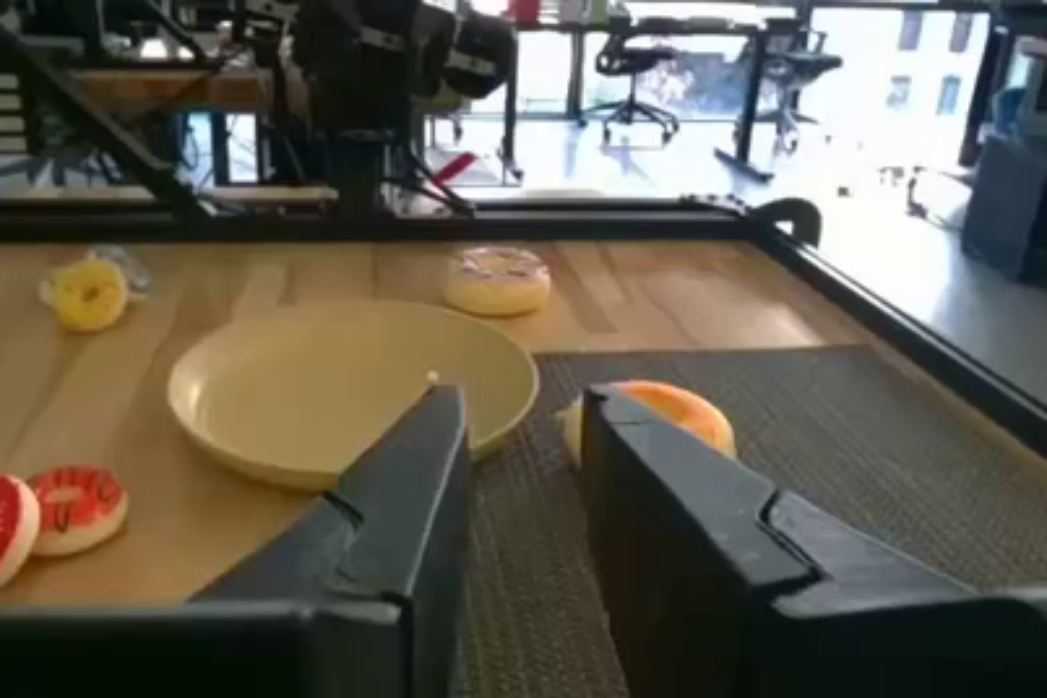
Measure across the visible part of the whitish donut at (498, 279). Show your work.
True size ≈ 7.8 cm
Edges: (446, 281), (550, 281)
Size in pixels = 550 - 446 = 104 px
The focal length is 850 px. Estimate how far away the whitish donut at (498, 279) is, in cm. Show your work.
Depth = focal length · true size / size in pixels = 850 · 7.8 / 104 = 63.8 cm
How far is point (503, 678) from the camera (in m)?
0.302
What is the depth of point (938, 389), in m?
0.519
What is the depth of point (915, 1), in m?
3.938
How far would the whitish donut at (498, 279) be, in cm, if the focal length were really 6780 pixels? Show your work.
Depth = focal length · true size / size in pixels = 6780 · 7.8 / 104 = 508.5 cm
